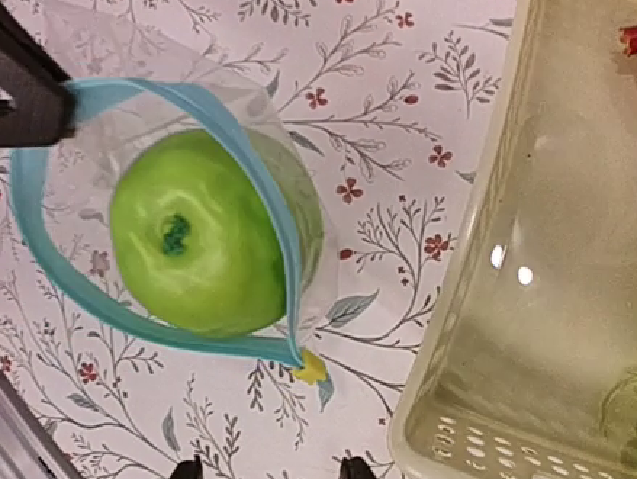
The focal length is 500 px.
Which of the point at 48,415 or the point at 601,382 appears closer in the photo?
the point at 601,382

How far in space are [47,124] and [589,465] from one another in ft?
0.888

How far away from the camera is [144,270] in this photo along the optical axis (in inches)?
5.51

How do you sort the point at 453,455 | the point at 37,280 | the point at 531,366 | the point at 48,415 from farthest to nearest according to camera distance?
the point at 37,280 → the point at 48,415 → the point at 531,366 → the point at 453,455

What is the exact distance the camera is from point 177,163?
0.136 m

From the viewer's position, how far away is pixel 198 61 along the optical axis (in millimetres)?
324

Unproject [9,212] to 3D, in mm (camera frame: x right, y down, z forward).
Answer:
(-256, -21, 355)

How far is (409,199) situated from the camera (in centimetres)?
26.9

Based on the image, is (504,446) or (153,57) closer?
(504,446)

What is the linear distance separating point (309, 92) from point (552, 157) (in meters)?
0.149

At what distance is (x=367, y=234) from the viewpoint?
0.272 meters

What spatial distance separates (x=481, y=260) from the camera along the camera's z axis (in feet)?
0.828

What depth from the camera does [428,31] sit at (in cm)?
28.0

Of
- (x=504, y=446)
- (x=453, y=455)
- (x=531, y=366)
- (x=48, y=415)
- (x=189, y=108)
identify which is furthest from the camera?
(x=48, y=415)

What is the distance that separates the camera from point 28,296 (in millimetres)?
335

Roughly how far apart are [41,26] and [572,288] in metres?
0.477

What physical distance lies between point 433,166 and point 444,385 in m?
0.118

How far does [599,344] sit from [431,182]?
0.127 metres

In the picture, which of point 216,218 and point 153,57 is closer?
point 216,218

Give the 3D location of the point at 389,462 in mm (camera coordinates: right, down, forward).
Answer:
(40, 120, 248)

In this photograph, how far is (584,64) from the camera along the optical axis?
0.819 ft

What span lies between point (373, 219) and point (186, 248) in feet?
0.499

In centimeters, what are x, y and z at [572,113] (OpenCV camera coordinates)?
(14.4, -6.8, 24.8)
